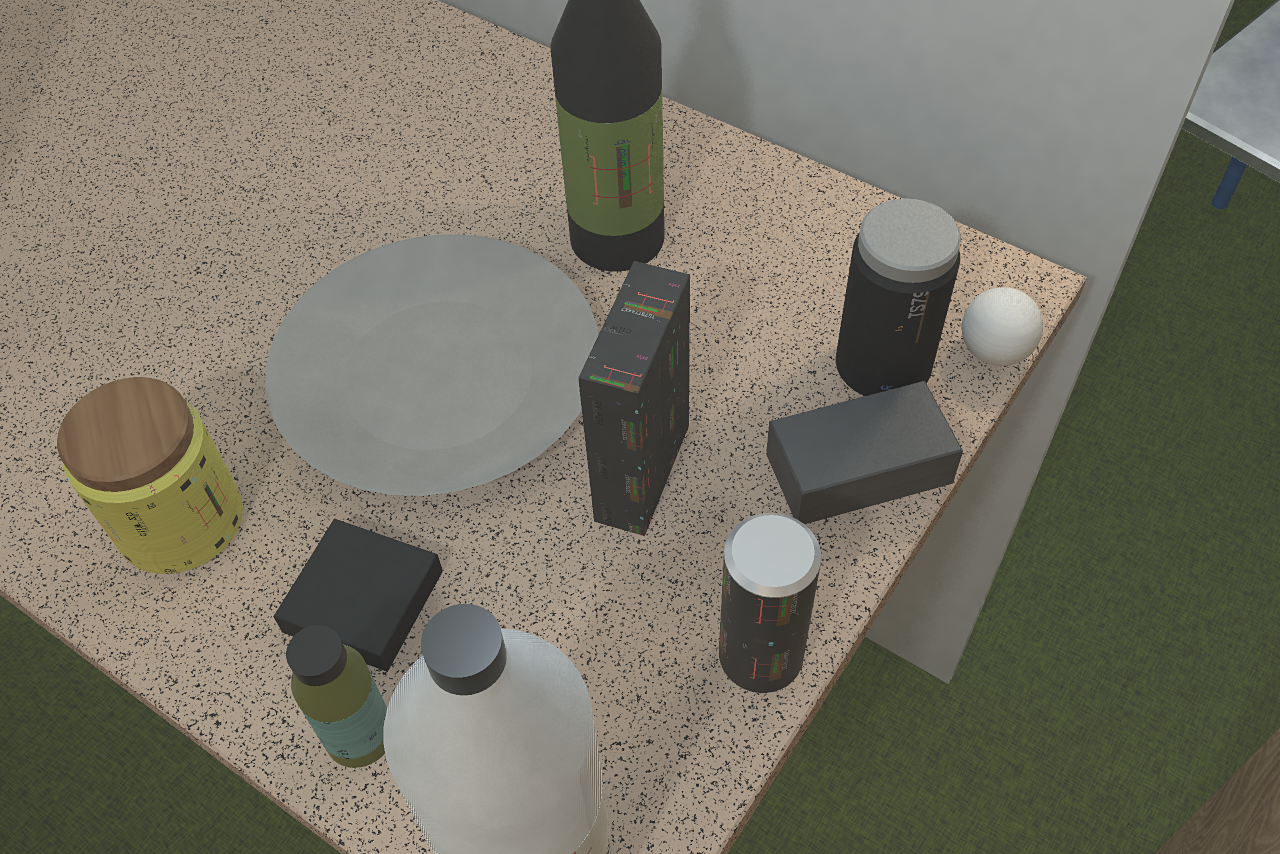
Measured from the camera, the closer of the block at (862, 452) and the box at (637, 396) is the box.
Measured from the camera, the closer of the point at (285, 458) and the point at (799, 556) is the point at (799, 556).
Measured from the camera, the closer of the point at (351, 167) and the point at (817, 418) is the point at (817, 418).
